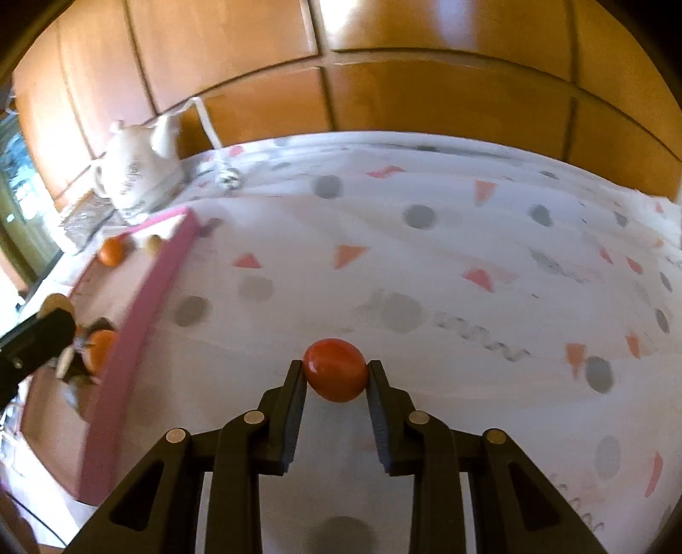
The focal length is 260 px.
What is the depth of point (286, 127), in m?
0.365
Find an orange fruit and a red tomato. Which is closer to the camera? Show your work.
Orange fruit: pixel (112, 252), depth ≈ 24.7 cm
Red tomato: pixel (335, 368), depth ≈ 10.7 cm
Depths: 10.7 < 24.7
Closer: red tomato
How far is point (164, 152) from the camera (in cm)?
32.0
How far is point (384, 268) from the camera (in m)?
0.191
